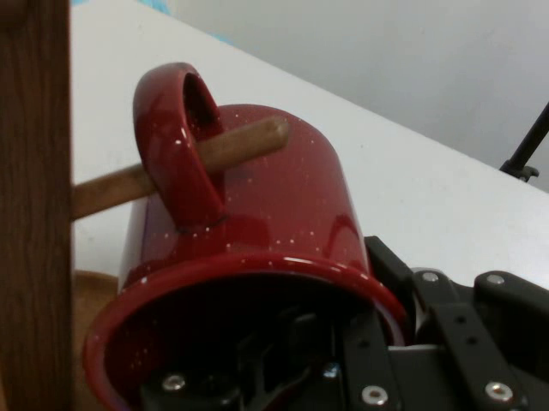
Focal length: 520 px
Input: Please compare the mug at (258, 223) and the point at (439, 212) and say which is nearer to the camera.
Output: The mug at (258, 223)
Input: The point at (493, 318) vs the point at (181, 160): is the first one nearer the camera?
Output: No
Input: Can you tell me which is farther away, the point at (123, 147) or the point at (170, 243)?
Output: The point at (123, 147)
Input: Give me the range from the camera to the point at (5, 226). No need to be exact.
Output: Roughly 0.13 m
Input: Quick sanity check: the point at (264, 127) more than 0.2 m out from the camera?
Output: No
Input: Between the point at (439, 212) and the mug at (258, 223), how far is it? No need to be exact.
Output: Roughly 0.32 m
